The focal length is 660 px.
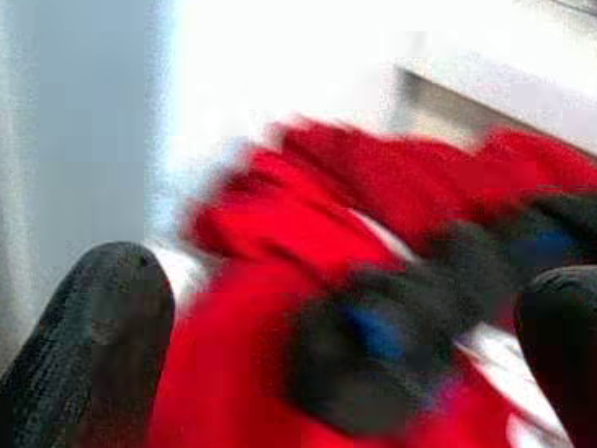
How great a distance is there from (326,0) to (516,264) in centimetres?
18.9

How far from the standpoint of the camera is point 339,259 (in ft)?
0.816

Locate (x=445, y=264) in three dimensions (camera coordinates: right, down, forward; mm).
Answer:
(53, 15, 238)

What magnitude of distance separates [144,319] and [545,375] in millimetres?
58

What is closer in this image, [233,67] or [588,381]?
[588,381]

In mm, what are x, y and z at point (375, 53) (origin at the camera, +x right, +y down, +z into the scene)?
(50, -111, 437)

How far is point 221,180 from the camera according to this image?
0.367 meters

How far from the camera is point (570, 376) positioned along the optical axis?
89 millimetres

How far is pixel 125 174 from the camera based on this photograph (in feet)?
1.152

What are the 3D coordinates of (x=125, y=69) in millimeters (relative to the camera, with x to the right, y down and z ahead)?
(-83, -73, 319)

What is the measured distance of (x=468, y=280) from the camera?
0.235 meters

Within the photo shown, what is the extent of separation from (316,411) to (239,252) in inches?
2.71

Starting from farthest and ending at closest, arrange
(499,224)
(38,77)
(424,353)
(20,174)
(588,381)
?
(20,174)
(38,77)
(499,224)
(424,353)
(588,381)

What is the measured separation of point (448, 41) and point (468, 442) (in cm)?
31.7

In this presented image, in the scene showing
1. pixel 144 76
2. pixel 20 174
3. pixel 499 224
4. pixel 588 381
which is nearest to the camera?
pixel 588 381

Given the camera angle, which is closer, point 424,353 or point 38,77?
point 424,353

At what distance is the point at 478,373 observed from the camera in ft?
0.793

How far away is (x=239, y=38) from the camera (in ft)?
1.064

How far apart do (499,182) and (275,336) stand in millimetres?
142

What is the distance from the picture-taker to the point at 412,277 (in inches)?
8.67

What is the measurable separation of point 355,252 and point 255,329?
62mm

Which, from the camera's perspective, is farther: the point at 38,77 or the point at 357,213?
the point at 38,77

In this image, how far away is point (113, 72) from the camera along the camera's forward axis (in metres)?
0.325
